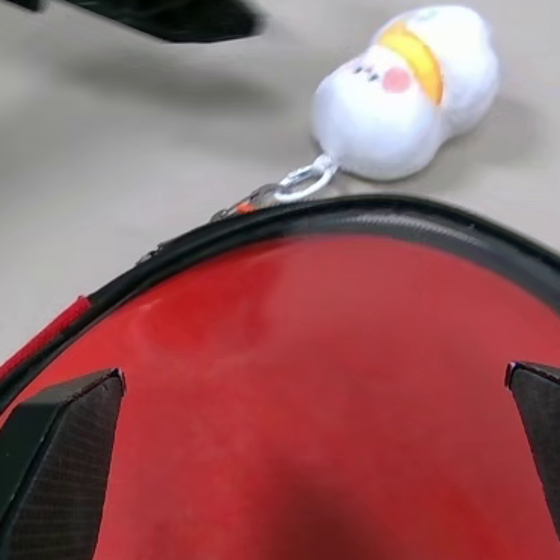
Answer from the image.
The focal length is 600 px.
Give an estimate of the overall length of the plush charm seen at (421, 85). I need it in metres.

0.074 metres

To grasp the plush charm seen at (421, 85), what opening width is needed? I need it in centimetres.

4.2 centimetres

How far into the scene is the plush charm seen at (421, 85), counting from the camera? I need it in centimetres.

20.4 centimetres

